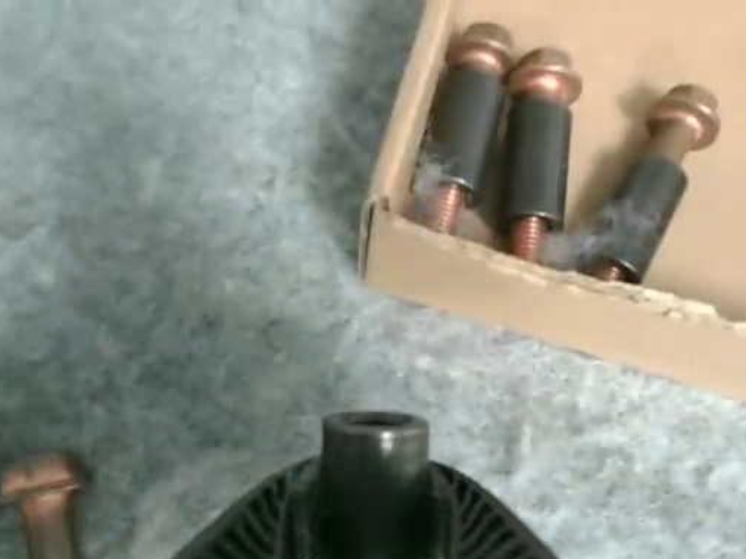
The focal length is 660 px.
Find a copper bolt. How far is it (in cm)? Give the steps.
Location: (683, 124)
Opposite edges: (684, 84), (684, 158)
Span in the image = 158 - 84 = 74 px
True span ~ 2.0 cm
Depth = focal length * true span / span in the image = 660 * 2.0 / 74 = 17.8 cm
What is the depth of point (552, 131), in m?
0.176
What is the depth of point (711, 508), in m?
0.171
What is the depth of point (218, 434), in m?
0.161
